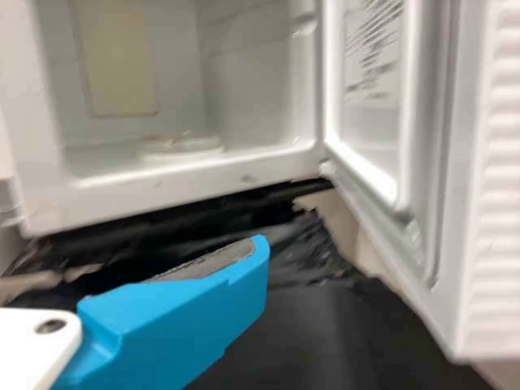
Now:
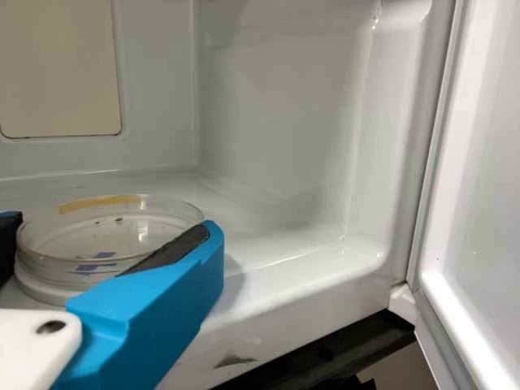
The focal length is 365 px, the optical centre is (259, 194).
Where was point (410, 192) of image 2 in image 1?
[321, 110]
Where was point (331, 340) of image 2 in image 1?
[291, 186]
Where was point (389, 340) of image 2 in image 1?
[321, 188]
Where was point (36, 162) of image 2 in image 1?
[108, 132]
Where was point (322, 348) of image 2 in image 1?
[287, 188]
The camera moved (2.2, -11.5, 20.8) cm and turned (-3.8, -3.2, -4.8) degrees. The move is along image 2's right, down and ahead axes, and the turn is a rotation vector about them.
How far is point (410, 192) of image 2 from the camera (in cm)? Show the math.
Same point in image 1: (321, 110)
Lens distortion: small
Without the rotation = (321, 110) rotated by (3.8, 3.2, 4.8) degrees = (352, 89)
Parallax in y = 89 - 192 = -103 px
Pixels from centre = 89 - 194 = -105 px
Depth = (focal length × move down - pixels from centre × move ahead) / parallax = (365 × (-11.5) - (-105) × 20.8) / (-103) = (-4197.5 - (-2184)) / (-103) = -2013.5 / (-103) = 19.5 cm
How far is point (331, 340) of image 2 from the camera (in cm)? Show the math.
Same point in image 1: (291, 186)
Lens distortion: small
Without the rotation = (291, 186) rotated by (3.8, 3.2, 4.8) degrees = (313, 165)
Parallax in y = 165 - 340 = -175 px
Pixels from centre = 165 - 194 = -29 px
Depth = (focal length × move down - pixels from centre × move ahead) / parallax = (365 × (-11.5) - (-29) × 20.8) / (-175) = (-4197.5 - (-603.2)) / (-175) = -3594.3 / (-175) = 20.5 cm
